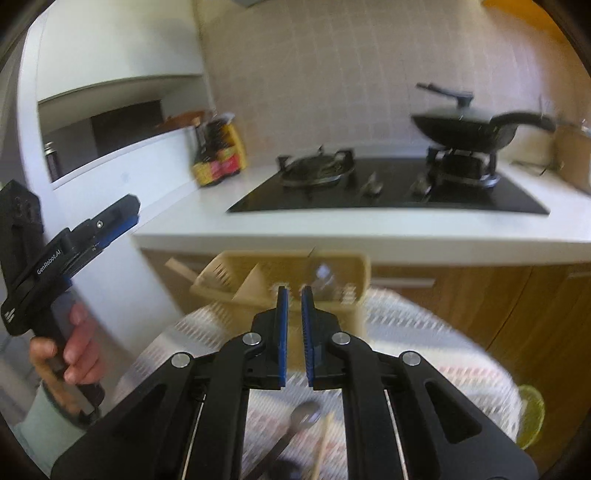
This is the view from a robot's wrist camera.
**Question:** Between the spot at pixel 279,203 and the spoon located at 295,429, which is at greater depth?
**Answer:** the spot at pixel 279,203

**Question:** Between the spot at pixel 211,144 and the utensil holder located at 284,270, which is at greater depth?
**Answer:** the spot at pixel 211,144

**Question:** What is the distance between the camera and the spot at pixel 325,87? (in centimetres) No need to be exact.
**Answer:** approximately 71 centimetres

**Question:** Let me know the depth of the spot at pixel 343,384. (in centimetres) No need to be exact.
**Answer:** approximately 6 centimetres

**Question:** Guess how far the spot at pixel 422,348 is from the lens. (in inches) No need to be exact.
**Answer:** approximately 10 inches

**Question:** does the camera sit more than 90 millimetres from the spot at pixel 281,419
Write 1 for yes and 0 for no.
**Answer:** 1

